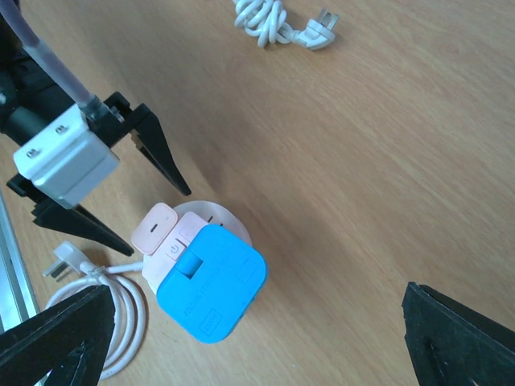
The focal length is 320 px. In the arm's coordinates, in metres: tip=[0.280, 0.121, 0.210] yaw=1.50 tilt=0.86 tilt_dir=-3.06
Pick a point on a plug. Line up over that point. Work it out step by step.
Plug: at (317, 36)
Spot straight below the gripper: (297, 315)
Error right in the picture ~ 0.038 m
Error up in the picture ~ 0.286 m
Picture right, in the arm's axes = (cos(yaw), sin(yaw)) = (cos(1.50), sin(1.50)) = (0.071, 0.997)
Picture up, in the arm's axes = (-sin(yaw), cos(yaw)) = (-0.997, 0.071)
Move = error right * picture right + error up * picture up = 0.038 * (0.071, 0.997) + 0.286 * (-0.997, 0.071) = (-0.282, 0.058) m
New position = tip + move = (0.280, 0.121) + (-0.282, 0.058) = (-0.002, 0.179) m
Distance to move = sqrt((-0.282)**2 + 0.058**2) = 0.288 m
Already lined up (within 0.02 m)? 0.288 >= 0.02, so no
